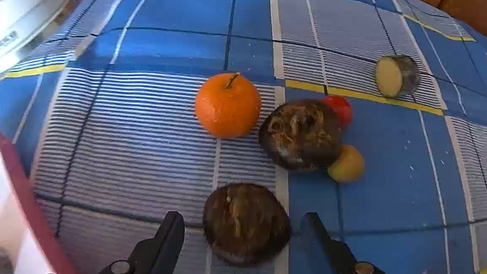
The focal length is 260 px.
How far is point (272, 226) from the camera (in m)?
0.123
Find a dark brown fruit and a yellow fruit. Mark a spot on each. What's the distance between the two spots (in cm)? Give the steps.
Dark brown fruit: pixel (246, 224), depth ≈ 11.9 cm
Yellow fruit: pixel (347, 164), depth ≈ 14.7 cm
Offset in the image plane ≈ 6.7 cm
Depth offset = 14.7 - 11.9 = 2.8 cm
Straight-line distance = √(offset in the image plane² + depth offset²) = √(6.7² + 2.8²) = 7.3 cm
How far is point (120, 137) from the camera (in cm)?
15.7
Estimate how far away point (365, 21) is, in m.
0.244
